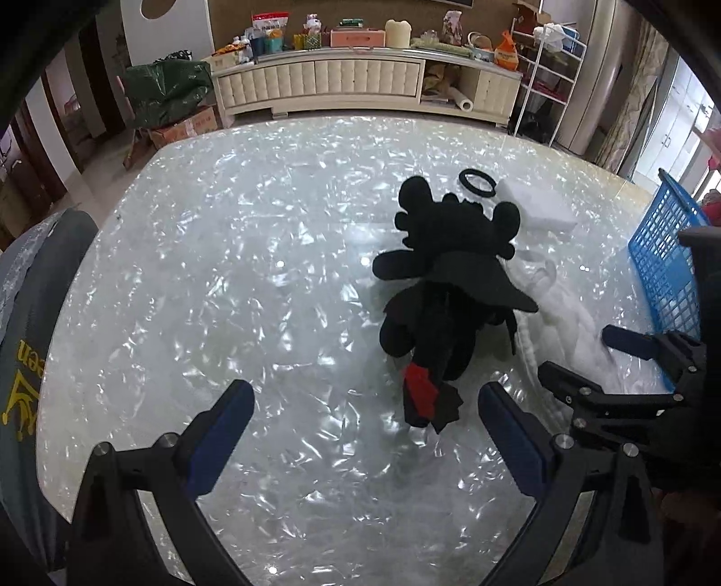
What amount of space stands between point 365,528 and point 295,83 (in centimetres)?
165.2

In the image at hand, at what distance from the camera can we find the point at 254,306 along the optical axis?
0.638ft

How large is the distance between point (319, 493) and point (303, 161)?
32.5 centimetres

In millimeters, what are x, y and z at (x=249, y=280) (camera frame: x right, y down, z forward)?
(-91, -17, 206)

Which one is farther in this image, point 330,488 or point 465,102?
point 465,102

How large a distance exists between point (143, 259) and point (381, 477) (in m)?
0.292

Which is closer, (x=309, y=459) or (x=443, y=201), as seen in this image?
(x=309, y=459)

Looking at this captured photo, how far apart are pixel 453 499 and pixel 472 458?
29 millimetres

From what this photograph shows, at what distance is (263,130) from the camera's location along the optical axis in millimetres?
343

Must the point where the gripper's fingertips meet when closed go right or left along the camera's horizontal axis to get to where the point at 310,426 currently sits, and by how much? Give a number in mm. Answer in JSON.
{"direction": "left", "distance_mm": 32}

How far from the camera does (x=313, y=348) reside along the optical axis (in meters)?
0.180

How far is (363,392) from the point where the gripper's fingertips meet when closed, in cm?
4.3

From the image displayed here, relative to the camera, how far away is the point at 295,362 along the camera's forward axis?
0.175 m

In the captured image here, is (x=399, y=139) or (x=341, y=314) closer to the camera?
(x=341, y=314)

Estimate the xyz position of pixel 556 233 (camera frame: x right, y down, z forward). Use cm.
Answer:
(21.7, -7.6, 24.9)

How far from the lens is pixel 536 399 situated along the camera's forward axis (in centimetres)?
16.1

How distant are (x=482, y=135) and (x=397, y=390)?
0.415 m

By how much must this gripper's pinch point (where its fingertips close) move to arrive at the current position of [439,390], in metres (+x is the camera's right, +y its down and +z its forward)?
(0.036, 0.008, -0.008)

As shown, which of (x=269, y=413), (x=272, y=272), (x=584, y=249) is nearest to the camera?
(x=269, y=413)

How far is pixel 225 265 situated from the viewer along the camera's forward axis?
0.213 meters

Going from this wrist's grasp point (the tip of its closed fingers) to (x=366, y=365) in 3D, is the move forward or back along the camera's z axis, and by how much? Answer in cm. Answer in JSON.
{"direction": "forward", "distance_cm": 4.5}

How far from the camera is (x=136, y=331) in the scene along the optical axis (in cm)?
17.7

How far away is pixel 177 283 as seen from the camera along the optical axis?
0.665ft

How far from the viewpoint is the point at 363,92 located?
1176 millimetres

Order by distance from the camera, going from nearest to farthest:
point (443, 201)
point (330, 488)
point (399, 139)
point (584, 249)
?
point (330, 488) → point (443, 201) → point (584, 249) → point (399, 139)

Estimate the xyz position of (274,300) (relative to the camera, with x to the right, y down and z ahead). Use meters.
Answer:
(-0.066, -0.001, 0.197)

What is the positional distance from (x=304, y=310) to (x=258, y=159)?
0.231 meters
